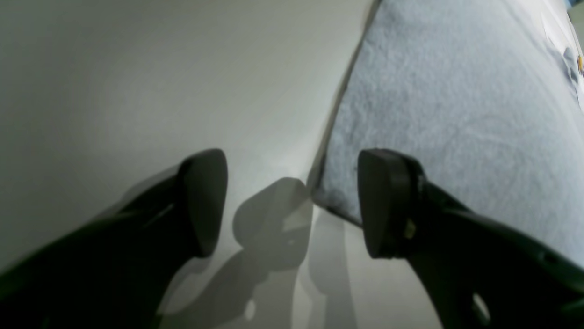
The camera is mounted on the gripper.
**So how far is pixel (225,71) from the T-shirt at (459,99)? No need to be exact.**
8in

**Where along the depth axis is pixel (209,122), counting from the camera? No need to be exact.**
5in

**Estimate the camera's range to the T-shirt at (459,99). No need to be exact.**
9in

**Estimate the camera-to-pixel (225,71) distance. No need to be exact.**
5in

